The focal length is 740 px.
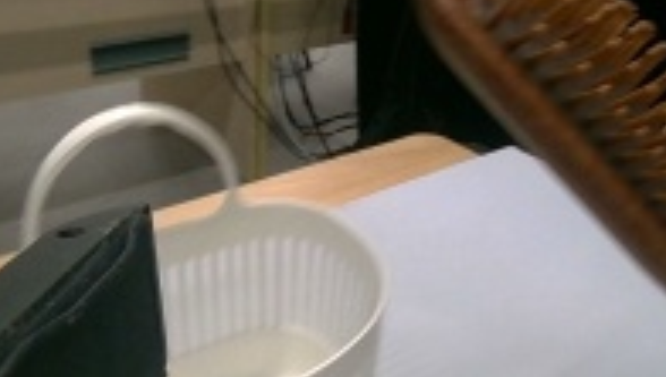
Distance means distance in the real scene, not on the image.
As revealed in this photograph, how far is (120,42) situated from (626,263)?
49.44 inches

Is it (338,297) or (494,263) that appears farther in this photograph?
(494,263)

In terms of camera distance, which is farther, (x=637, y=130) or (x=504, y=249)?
(x=504, y=249)

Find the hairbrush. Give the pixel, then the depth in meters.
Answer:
[609, 140], 0.190 meters

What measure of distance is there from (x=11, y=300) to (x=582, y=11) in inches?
6.48

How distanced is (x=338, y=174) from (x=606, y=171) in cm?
45.0

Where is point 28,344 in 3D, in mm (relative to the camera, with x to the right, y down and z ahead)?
(-26, 14, 68)

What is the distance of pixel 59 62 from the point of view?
147.9 cm

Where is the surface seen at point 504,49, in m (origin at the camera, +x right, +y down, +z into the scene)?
(0.044, -0.036, 0.185)

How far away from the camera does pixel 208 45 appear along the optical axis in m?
1.656

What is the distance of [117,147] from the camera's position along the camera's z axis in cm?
198.5

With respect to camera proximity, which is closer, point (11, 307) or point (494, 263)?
point (11, 307)

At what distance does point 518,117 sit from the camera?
19.1 centimetres

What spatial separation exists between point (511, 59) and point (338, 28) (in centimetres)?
169.6

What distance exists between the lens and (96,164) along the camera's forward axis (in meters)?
1.906

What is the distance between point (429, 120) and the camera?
161.2 centimetres

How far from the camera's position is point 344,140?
2022 millimetres

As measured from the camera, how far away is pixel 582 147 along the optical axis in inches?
7.48
